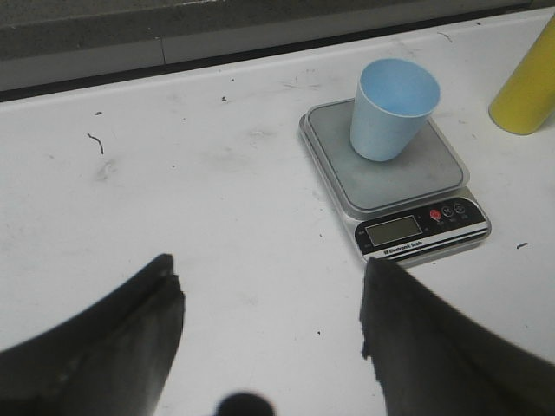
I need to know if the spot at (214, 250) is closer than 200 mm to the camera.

No

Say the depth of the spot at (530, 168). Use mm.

Roughly 508 mm

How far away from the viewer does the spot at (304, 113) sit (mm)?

Roughly 526 mm

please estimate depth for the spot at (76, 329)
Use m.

Roughly 0.078 m

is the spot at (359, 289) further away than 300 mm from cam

Yes

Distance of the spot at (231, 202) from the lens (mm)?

Roughly 447 mm

